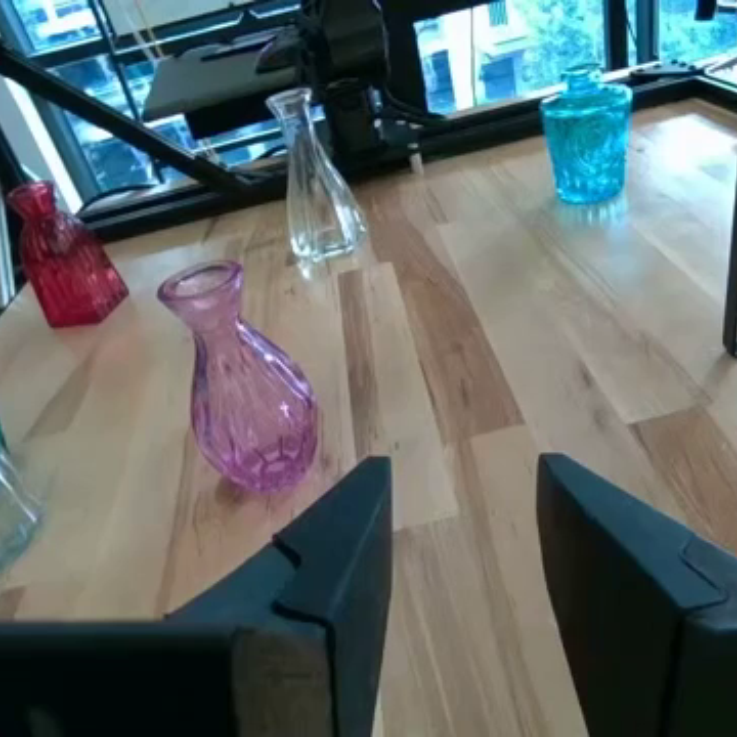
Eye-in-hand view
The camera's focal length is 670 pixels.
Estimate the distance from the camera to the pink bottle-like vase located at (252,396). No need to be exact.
Approximately 12 in.
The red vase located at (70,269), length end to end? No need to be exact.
Best guess, 5 in.
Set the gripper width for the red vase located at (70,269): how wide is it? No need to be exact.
That'd be about 2 in.
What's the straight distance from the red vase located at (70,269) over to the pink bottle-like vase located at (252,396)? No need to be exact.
Around 13 in.
